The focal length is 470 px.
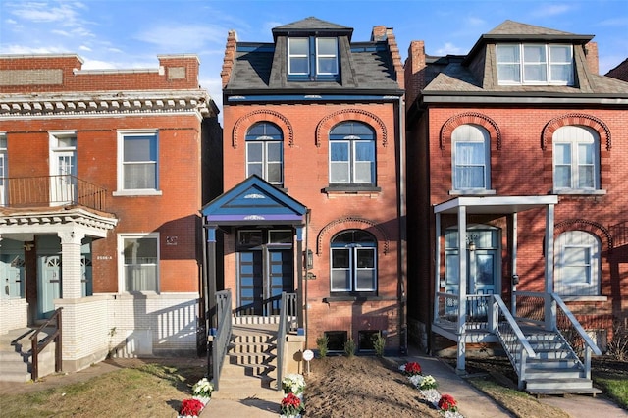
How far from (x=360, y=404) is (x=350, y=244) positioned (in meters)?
5.63

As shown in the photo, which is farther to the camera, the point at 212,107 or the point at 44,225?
the point at 212,107

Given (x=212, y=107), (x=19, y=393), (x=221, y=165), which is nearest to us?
(x=19, y=393)

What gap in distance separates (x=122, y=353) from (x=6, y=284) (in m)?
4.12

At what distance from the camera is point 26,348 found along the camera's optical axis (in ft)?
38.2

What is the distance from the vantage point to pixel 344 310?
1332 cm

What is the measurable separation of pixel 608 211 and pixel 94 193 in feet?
49.3

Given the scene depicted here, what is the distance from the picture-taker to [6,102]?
43.5ft

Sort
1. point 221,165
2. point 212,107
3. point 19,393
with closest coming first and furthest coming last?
1. point 19,393
2. point 212,107
3. point 221,165

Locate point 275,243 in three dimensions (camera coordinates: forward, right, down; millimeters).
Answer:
(13477, -1123, 1009)

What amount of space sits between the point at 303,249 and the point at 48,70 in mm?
9230

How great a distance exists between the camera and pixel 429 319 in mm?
13219

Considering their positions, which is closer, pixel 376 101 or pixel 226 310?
pixel 226 310

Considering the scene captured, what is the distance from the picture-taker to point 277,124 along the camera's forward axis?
13.6 metres

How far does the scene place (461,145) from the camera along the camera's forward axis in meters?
13.7

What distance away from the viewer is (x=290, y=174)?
13.5 m

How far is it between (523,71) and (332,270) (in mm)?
8361

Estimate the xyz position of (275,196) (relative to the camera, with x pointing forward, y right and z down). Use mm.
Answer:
(11352, -946, -299)

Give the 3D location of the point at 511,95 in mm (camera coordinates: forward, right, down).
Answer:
(13453, 5720, -3278)

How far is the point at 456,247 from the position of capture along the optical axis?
1359 cm

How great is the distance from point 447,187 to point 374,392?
6571mm

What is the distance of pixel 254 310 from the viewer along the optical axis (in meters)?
13.3

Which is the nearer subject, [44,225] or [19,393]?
[19,393]
